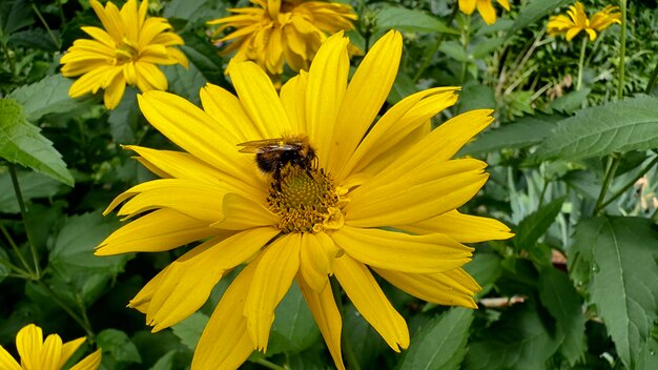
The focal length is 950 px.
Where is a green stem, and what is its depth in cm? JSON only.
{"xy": [24, 219], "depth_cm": 21.9}
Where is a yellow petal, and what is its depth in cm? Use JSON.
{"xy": [364, 97], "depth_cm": 16.7}
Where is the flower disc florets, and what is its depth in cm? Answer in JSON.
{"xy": [305, 201], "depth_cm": 17.3}
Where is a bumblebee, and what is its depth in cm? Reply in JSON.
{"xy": [281, 153], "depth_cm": 16.9}
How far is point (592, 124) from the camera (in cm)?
19.2
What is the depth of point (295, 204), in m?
0.173
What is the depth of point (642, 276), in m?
0.198
